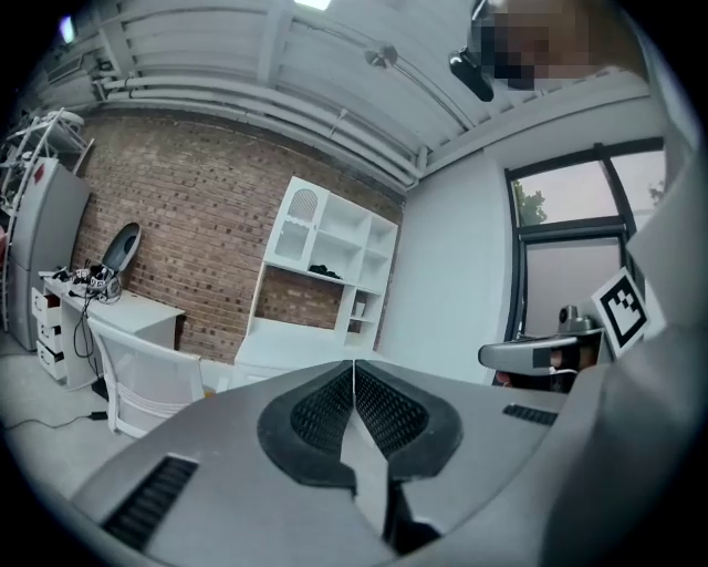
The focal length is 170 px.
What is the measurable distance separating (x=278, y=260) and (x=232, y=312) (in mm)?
639

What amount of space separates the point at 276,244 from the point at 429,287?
4.446 feet

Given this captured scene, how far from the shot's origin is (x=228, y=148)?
3.542ft

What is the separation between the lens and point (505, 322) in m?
0.929

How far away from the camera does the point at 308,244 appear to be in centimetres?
113.2

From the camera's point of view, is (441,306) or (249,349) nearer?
(249,349)

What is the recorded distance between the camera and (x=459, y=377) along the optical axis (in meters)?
1.044

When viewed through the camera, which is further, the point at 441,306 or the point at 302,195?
the point at 441,306

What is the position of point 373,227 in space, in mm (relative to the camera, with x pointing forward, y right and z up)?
(1564, 193, 509)

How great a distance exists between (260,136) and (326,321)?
6.376ft

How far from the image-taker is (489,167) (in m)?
1.063

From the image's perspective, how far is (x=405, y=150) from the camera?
1.654 m

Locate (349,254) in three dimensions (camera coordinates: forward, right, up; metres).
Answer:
(1.538, -0.040, 0.242)

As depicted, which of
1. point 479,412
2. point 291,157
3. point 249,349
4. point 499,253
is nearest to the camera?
point 479,412

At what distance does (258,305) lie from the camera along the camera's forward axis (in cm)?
126.9

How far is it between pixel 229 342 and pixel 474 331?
1936 millimetres

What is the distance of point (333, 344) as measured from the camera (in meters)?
1.282

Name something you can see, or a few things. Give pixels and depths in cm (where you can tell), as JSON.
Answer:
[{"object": "white hutch", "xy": [339, 235]}, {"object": "brick wall", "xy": [187, 220]}, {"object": "cabinet door", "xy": [298, 227], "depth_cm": 111.5}]
